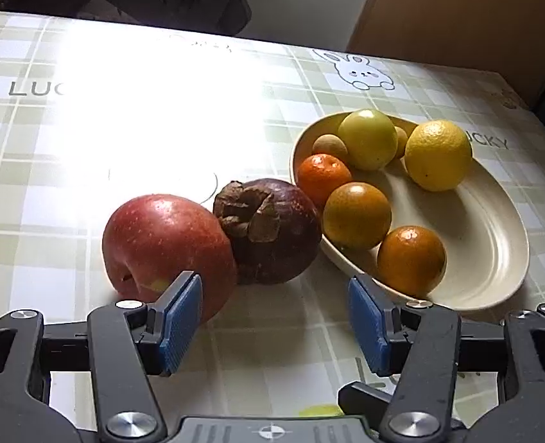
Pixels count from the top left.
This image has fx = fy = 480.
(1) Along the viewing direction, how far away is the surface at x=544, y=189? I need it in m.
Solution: Approximately 0.455 meters.
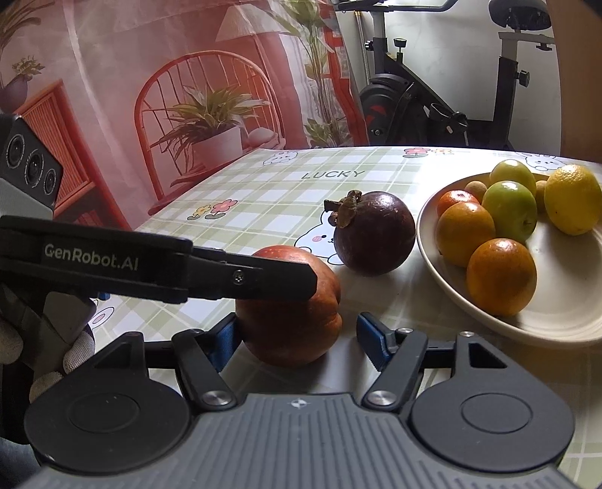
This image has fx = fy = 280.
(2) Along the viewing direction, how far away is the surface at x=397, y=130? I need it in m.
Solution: Approximately 1.107 meters.
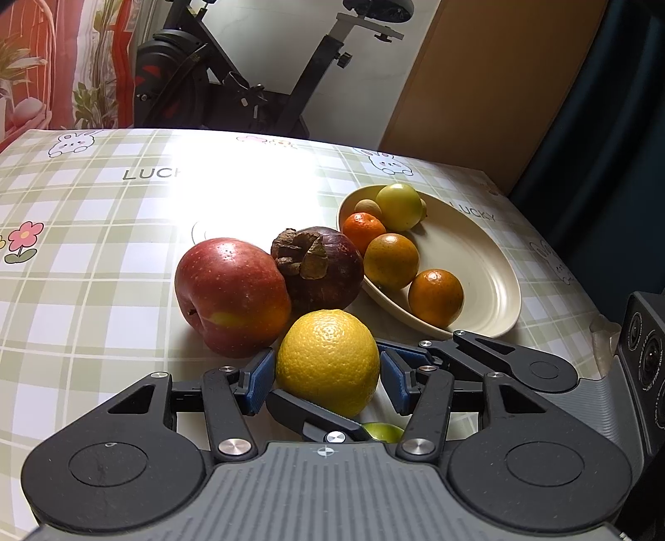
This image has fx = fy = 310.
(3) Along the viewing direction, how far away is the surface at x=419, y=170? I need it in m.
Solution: Approximately 0.473 meters.
